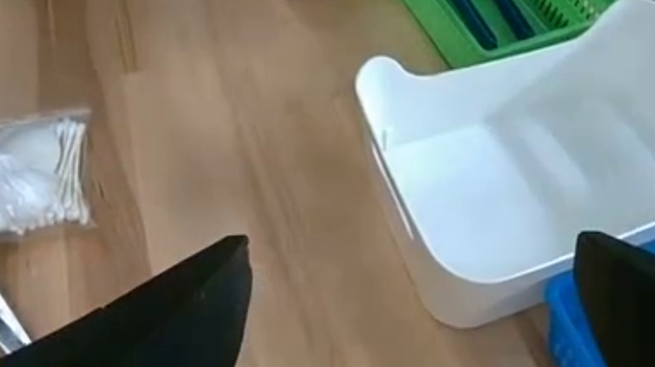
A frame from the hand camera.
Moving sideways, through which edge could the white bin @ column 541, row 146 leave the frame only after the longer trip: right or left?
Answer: Left.
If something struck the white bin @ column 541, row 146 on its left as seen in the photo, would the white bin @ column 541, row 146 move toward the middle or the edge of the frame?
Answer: The edge.
